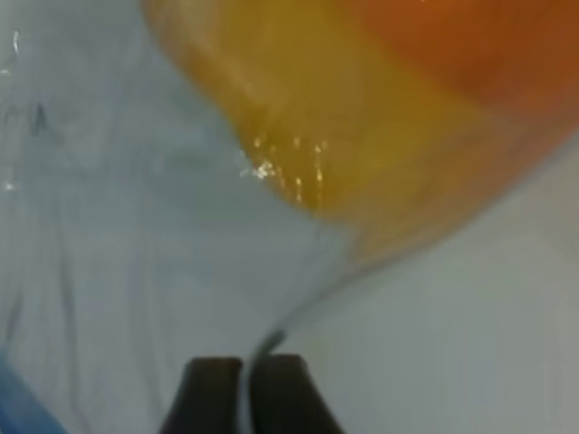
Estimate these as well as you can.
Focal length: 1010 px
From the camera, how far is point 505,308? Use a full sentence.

The z-distance from the camera to point 505,308 is 26.7 cm.

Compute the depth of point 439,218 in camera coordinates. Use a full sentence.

The distance from the camera to point 439,218 is 27.6 cm.

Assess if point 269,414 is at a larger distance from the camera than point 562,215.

No.

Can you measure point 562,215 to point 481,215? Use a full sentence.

A straight line from point 562,215 to point 481,215 would be 2.6 cm long.

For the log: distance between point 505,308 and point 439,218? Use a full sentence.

Taking depth into account, point 505,308 and point 439,218 are 2.9 cm apart.

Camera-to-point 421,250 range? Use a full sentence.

The distance from the camera to point 421,250 is 28.6 cm.

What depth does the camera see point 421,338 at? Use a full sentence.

In camera coordinates, point 421,338 has a depth of 29.4 cm.

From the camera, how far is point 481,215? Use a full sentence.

The camera is separated from point 481,215 by 26.9 cm.

